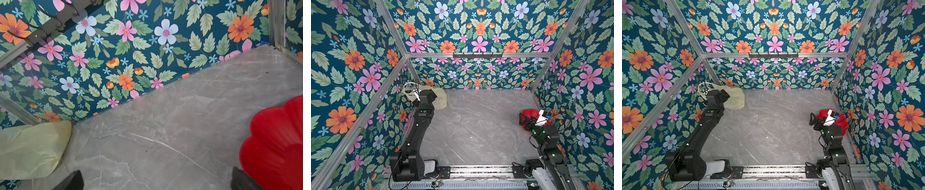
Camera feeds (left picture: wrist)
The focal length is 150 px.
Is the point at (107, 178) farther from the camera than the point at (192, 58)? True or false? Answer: false
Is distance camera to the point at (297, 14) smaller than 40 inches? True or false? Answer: true
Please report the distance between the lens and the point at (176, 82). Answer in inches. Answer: Maybe 24.3 inches.
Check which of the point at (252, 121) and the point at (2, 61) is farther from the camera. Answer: The point at (2, 61) is more distant.
